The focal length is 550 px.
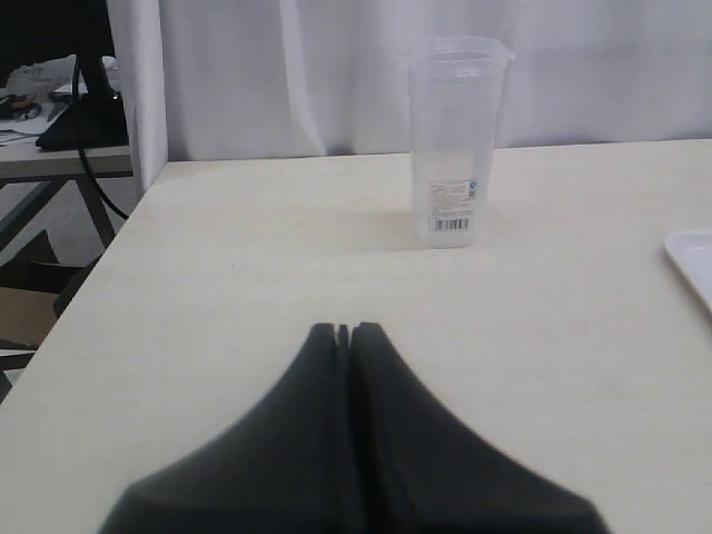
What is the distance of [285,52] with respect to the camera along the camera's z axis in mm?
609

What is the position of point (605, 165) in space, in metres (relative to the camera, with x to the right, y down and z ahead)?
(0.288, -0.088, 0.631)

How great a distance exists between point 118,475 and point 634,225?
471 millimetres

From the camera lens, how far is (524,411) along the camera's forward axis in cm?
34.2

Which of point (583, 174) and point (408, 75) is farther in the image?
point (583, 174)

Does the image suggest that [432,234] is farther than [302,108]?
No

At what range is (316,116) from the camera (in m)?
0.659

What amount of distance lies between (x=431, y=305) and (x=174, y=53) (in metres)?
0.410

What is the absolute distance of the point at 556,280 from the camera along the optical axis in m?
0.452

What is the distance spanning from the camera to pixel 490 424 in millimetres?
335

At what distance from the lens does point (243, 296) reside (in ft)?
1.487

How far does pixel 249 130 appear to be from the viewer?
66.5 centimetres

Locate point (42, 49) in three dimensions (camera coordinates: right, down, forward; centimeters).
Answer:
(-53.6, -33.1, 95.2)

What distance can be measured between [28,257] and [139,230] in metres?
1.006

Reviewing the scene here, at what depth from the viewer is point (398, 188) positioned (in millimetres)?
606

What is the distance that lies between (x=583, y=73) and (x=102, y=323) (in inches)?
22.52

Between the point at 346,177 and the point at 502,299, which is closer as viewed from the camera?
the point at 502,299

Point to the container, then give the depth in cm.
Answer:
(455, 138), 44.0 cm
